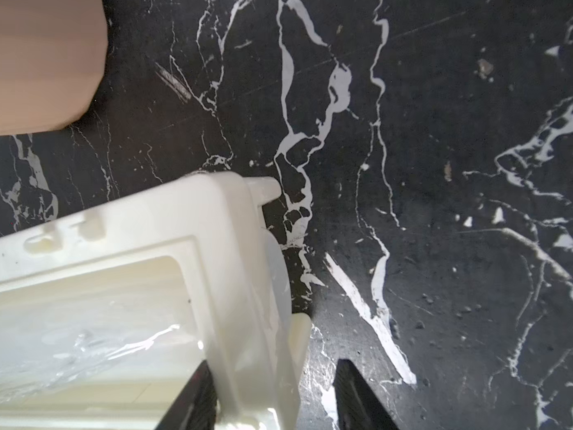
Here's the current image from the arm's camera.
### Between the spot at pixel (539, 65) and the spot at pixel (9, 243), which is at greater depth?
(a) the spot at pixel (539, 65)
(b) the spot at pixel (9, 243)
(a) the spot at pixel (539, 65)

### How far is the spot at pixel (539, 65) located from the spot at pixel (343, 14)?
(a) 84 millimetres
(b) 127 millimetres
(a) 84 millimetres

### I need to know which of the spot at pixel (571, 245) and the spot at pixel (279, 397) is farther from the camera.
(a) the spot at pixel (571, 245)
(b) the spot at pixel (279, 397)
(a) the spot at pixel (571, 245)

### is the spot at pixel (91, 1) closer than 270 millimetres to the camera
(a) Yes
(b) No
(a) Yes

